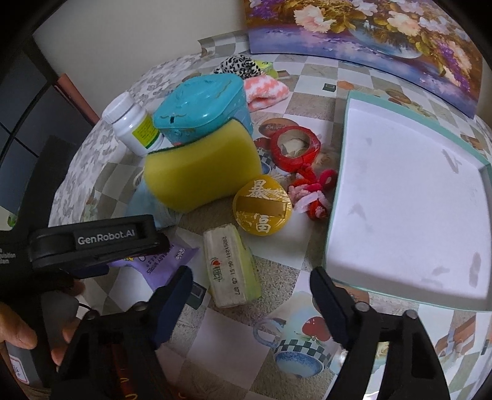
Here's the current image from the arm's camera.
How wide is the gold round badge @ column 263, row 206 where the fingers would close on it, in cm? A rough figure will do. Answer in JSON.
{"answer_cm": 5}

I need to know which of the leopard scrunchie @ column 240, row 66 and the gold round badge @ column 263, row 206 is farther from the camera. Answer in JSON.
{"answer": "leopard scrunchie"}

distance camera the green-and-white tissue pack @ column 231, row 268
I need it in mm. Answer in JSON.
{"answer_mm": 103}

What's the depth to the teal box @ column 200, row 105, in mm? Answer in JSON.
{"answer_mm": 134}

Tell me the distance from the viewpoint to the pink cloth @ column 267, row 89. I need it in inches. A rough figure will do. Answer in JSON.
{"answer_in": 7}

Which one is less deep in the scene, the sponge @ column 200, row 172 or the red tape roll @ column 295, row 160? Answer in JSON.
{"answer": "sponge"}

